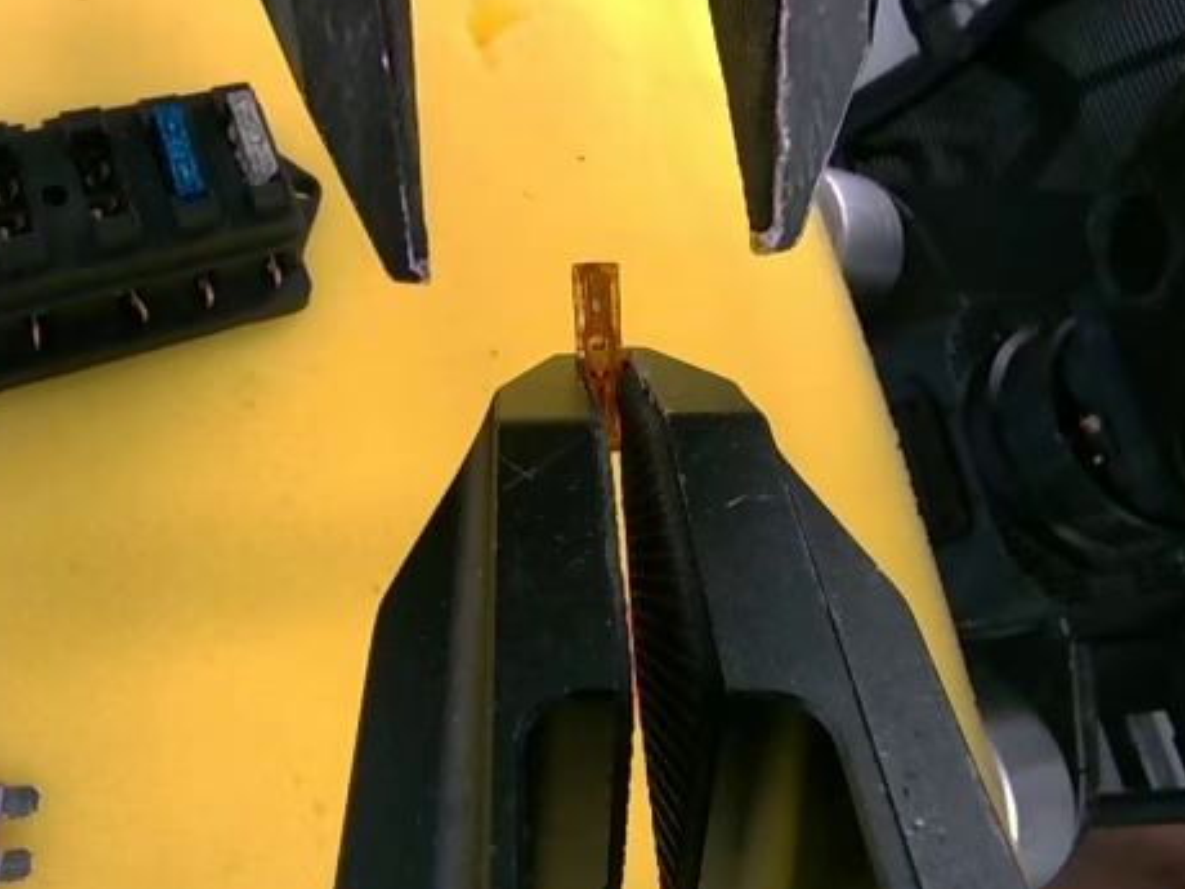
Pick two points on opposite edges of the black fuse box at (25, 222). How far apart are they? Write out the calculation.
Real size ≈ 4.8 cm
Edges: (10, 124), (50, 375)
Size in the image = √((50 − 10)² + (375 − 124)²) = 254 px
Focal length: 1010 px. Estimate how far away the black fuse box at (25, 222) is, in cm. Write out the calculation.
Distance from the camera = focal length × real size / size in the image = 1010 × 4.8 / 254 = 19.1 cm
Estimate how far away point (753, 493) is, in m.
0.071
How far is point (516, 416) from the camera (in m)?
0.080
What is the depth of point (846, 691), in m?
0.059
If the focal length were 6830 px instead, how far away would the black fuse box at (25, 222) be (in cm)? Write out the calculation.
Distance from the camera = focal length × real size / size in the image = 6830 × 4.8 / 254 = 129.1 cm
